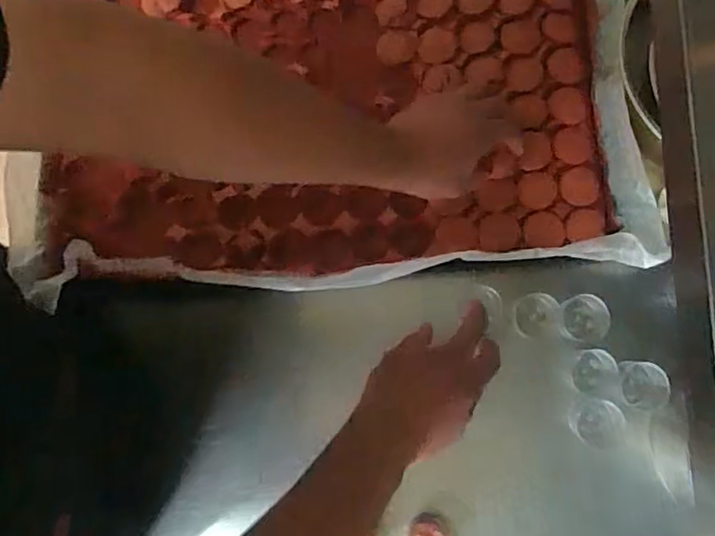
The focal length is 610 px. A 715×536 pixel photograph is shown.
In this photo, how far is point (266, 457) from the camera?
2.160 ft

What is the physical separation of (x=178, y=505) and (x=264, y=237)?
0.261 m

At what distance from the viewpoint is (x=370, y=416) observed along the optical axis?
50.8cm

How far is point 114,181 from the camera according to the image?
2.181ft

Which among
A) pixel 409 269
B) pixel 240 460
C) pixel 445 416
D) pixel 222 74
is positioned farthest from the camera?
pixel 240 460

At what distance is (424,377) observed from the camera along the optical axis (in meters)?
0.525

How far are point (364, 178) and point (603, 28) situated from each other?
1.079ft

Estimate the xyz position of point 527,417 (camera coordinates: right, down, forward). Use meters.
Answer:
(0.175, 0.149, 0.631)

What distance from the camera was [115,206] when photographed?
0.658m

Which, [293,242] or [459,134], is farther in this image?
[293,242]

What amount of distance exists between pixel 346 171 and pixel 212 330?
250 millimetres

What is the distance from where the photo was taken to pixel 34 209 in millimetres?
656

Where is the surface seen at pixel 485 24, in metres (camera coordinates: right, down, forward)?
(0.141, -0.269, 0.637)

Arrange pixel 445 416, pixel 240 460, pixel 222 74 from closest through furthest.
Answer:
pixel 222 74 → pixel 445 416 → pixel 240 460

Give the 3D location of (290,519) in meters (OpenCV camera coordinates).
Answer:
(-0.041, 0.167, 0.457)

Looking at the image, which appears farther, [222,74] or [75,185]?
[75,185]

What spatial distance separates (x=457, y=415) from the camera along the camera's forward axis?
512 mm

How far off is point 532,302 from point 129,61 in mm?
437

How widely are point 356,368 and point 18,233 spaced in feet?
1.151

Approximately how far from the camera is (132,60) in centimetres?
36.0

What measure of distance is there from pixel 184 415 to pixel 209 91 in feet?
1.233

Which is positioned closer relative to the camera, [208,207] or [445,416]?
[445,416]

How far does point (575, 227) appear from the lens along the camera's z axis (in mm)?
600
